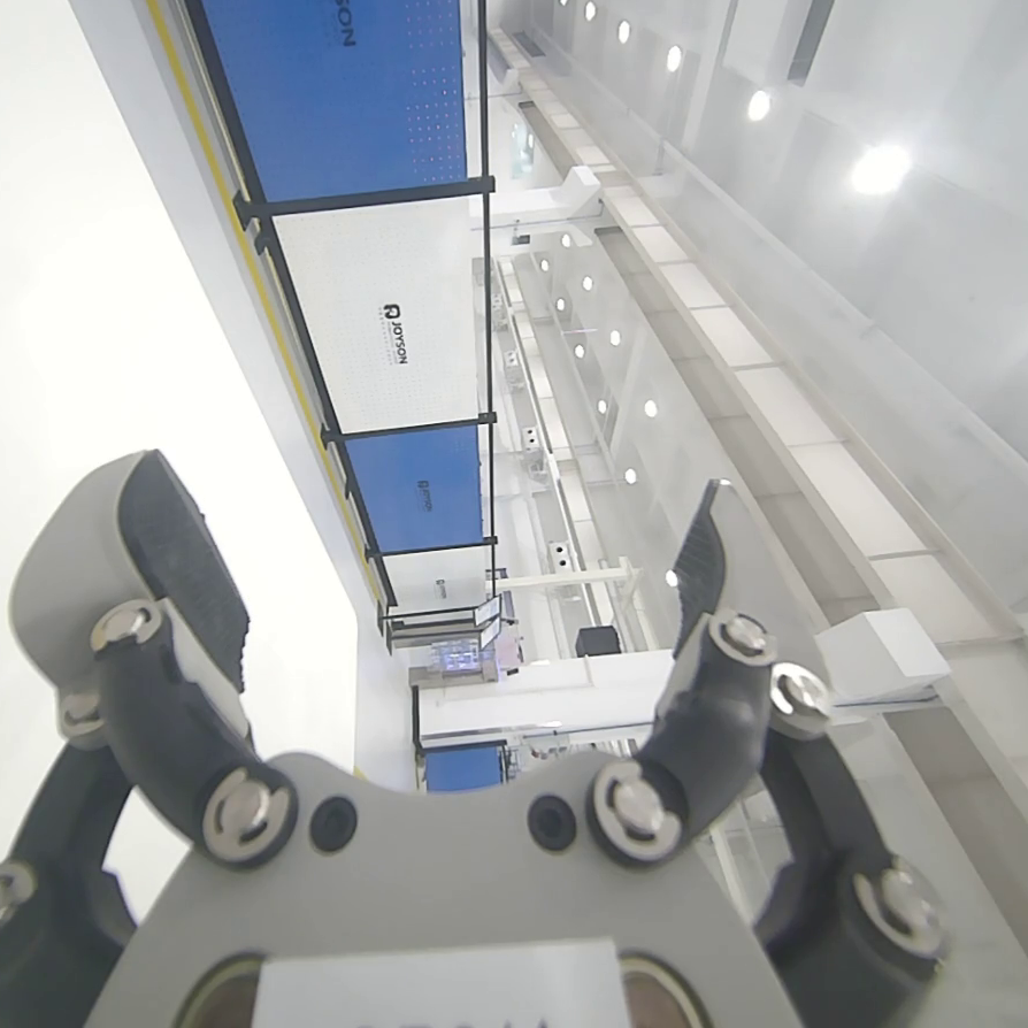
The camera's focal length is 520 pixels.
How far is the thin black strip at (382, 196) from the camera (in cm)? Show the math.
Physical size: about 98.9 cm
Edges: (249, 211), (494, 184)
Size in the image = sqrt((494 - 249)^2 + (211 - 184)^2) = 246 px
Depth = focal length * physical size / size in the image = 520 * 98.9 / 246 = 209.1 cm
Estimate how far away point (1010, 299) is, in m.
2.447
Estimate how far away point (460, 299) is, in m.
2.256
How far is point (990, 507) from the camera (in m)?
2.734
